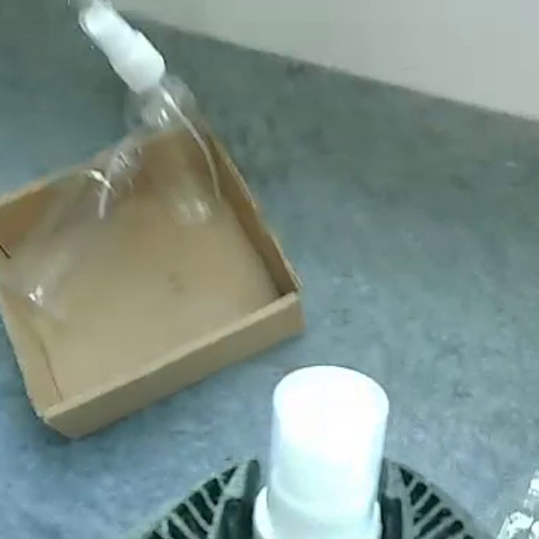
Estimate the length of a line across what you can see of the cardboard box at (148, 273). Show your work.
True size ≈ 15.8 cm
Edge pixels: (7, 330), (265, 226)
Size in the image = sqrt((265 - 7)^2 + (330 - 226)^2) = 278 px
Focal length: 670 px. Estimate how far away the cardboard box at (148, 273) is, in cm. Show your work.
Distance = focal length * true size / size in the image = 670 * 15.8 / 278 = 38.1 cm
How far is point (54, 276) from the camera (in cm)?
43.6
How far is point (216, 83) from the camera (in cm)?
50.4
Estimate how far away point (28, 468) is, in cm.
38.4
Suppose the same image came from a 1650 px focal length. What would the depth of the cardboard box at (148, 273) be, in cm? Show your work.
Distance = focal length * true size / size in the image = 1650 * 15.8 / 278 = 93.8 cm
